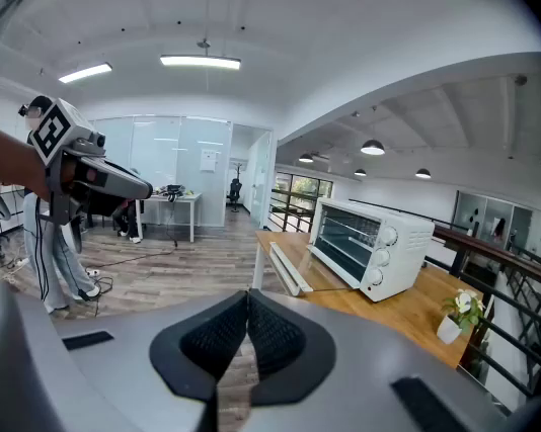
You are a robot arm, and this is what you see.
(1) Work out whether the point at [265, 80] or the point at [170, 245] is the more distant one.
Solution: the point at [265, 80]
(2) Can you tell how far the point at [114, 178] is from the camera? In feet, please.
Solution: 0.4 ft
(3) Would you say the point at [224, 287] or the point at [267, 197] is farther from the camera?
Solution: the point at [267, 197]
